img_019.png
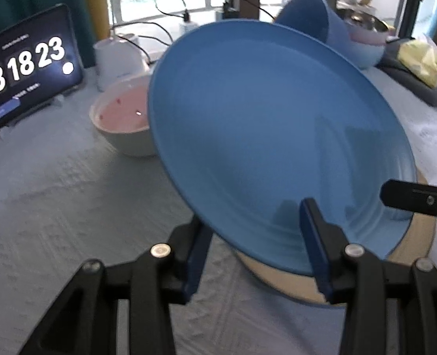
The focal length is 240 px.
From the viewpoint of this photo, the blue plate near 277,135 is 14.6cm away.
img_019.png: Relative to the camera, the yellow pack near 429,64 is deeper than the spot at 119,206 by 6.3cm.
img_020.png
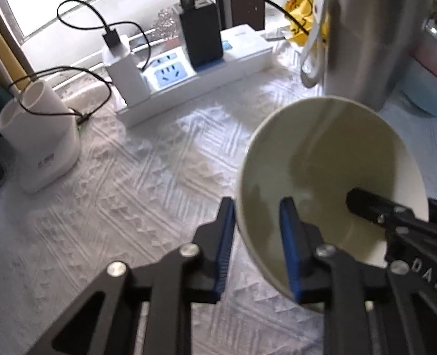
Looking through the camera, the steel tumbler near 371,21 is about 11.5cm away.
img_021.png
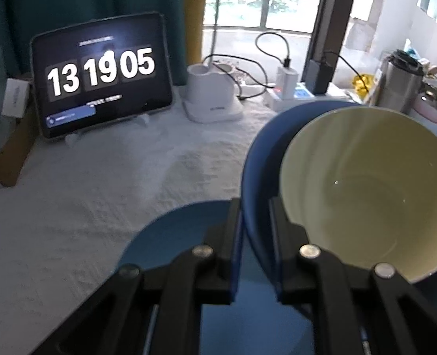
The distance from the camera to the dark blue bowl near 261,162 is 13.4cm.
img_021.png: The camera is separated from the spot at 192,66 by 40.6cm.
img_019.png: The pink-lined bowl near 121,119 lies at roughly 28.2cm from the camera.
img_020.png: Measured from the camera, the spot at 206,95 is 24.7cm away.
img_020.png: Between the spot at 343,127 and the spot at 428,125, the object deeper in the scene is the spot at 428,125.
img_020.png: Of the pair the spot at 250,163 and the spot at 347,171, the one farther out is the spot at 347,171.
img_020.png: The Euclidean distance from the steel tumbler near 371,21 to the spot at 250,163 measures 13.2cm.
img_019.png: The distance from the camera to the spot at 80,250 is 19.2cm.
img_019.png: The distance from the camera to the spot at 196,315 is 15.9cm.
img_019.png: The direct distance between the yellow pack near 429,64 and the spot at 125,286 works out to 53.2cm.
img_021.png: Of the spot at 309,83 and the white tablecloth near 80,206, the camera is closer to the white tablecloth near 80,206.
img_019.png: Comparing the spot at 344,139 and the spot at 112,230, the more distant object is the spot at 112,230.
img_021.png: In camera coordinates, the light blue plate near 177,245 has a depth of 23.8cm.
